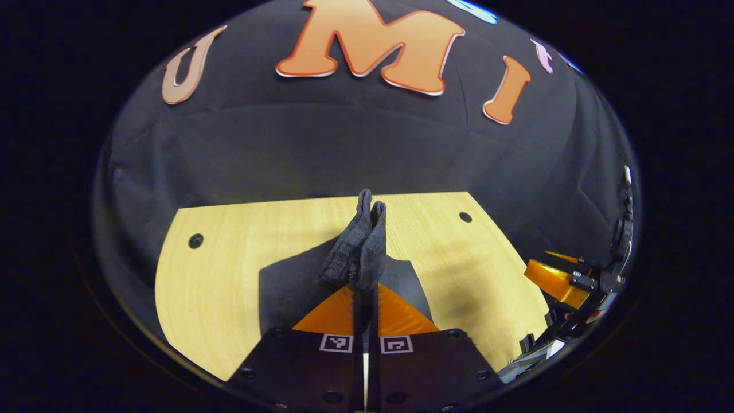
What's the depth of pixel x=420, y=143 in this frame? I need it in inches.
Looks like 19.4 inches.
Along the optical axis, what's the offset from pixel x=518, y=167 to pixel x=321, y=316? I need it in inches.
Looks like -19.2 inches.
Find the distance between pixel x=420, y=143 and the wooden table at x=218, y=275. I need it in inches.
Somewhere around 27.3 inches.
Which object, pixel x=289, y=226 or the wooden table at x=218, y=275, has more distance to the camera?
It's pixel x=289, y=226.
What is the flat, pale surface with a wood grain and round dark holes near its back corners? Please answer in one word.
Table
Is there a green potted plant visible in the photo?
No, there is not.
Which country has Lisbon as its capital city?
Lisbon is the capital city of Portugal.
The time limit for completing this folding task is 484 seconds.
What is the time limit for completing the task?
484 seconds
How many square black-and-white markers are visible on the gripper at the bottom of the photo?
Two markers
